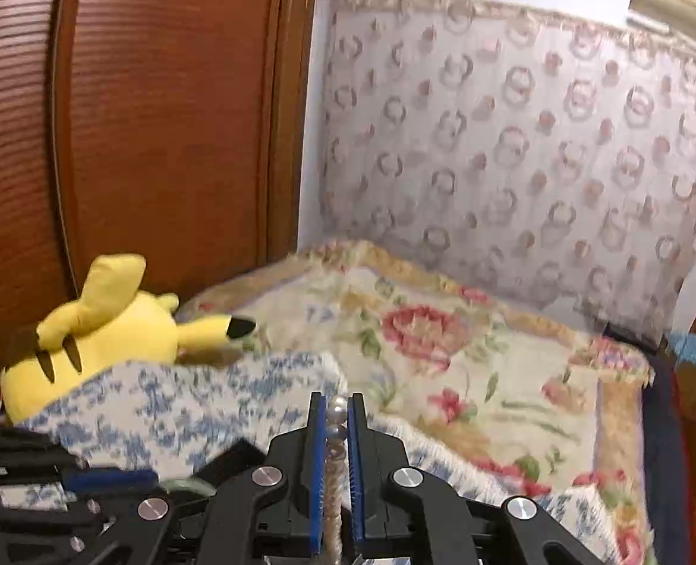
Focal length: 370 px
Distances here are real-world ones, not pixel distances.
Measure how far pixel (440, 71) and pixel (404, 520) are from each other. Roughly is fine. 2030 mm.
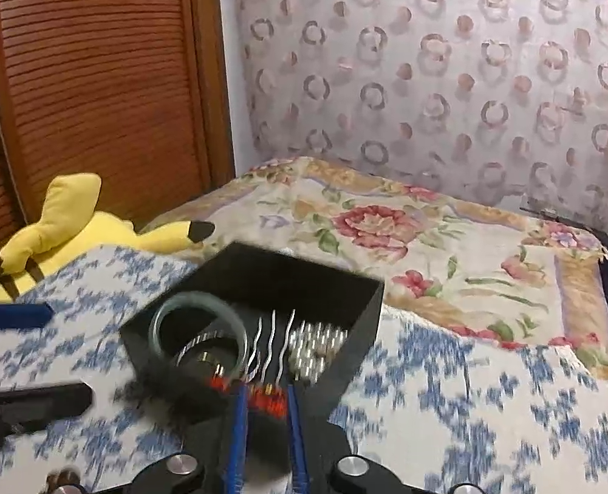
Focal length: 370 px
Measure how far pixel (411, 271) and pixel (159, 73) are from each other. Roughly is fine. 954 mm.
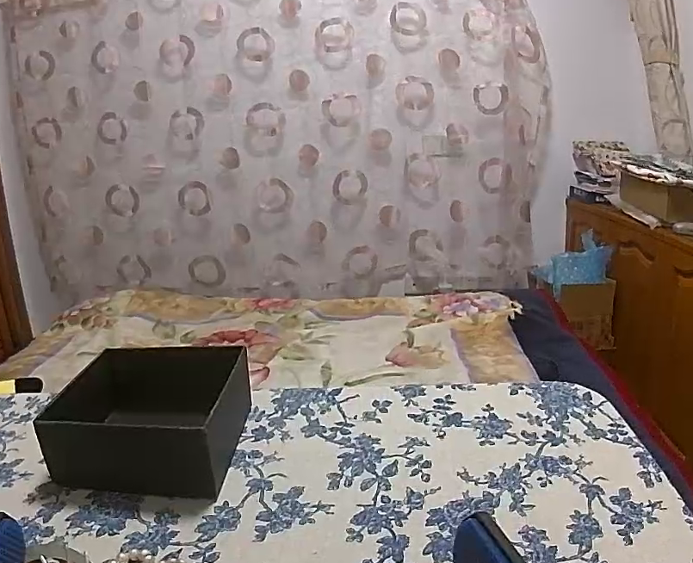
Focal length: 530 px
Measure how far pixel (80, 246) and pixel (244, 149) are from each other. Roughly is fine. 865 mm.
